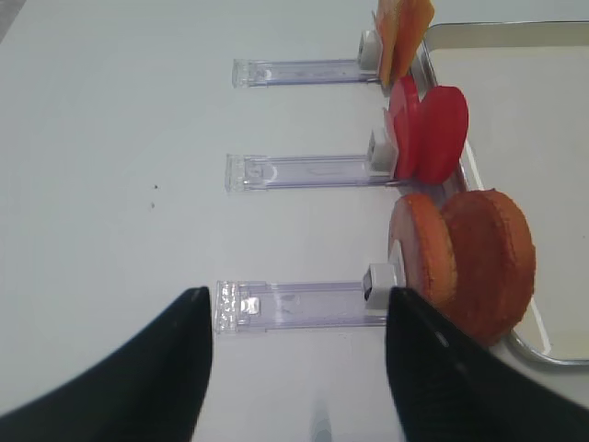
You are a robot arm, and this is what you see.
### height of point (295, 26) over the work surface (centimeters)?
0.0

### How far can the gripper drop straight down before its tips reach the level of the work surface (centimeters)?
19.8

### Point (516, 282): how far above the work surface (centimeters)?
8.2

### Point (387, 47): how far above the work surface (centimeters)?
4.5

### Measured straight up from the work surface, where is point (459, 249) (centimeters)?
5.3

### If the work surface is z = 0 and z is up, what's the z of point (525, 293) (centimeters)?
7.8

